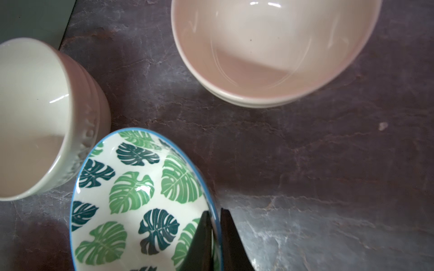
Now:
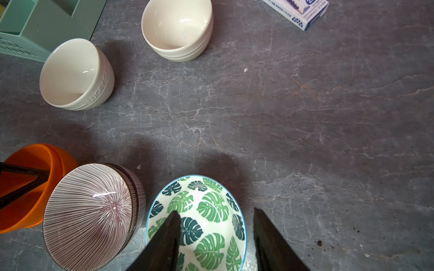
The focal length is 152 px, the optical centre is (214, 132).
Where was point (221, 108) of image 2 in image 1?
[325, 204]
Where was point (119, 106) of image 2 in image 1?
hidden
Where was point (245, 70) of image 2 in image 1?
[383, 126]
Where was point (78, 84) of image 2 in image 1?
[48, 119]
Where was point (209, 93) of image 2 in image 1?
[299, 165]
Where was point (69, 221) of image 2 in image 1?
out of view
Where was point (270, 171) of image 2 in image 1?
out of view
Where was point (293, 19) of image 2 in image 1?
out of view
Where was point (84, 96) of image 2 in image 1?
[44, 184]
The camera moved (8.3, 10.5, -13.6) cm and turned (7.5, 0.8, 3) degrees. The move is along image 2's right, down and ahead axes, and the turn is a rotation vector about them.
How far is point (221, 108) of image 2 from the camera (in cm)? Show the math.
In image 1: (325, 204)
Lens distortion: small, but non-square pixels can throw off triangulation
Depth by eye ~ 25.7 cm
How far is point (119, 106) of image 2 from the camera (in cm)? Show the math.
In image 1: hidden, so can't triangulate
Depth by eye ~ 29.3 cm
